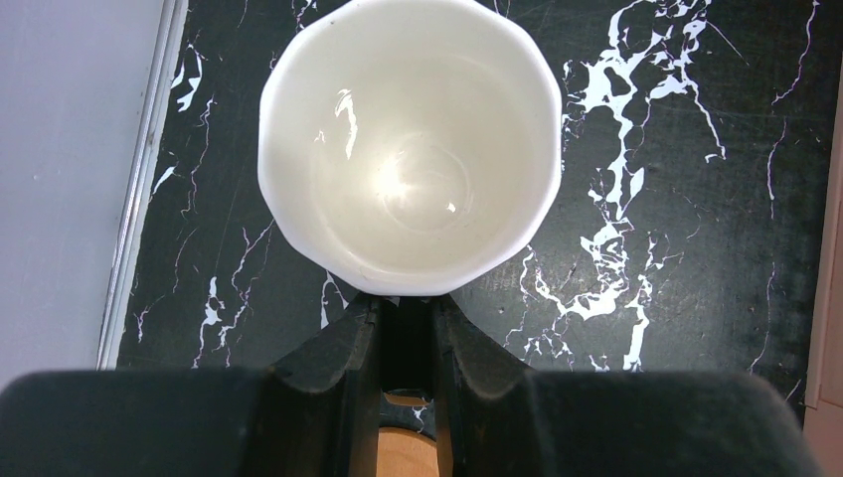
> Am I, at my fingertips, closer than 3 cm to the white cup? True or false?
False
